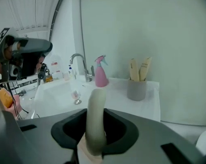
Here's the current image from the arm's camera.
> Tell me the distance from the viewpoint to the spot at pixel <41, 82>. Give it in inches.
91.4 inches
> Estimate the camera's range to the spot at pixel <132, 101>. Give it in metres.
0.263 metres
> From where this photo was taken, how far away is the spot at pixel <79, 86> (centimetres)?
57.4 centimetres
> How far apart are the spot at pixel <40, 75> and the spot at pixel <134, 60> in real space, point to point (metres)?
3.667 metres
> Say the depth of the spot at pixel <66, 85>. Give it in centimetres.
64.3 centimetres
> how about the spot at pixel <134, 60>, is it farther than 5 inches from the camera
yes
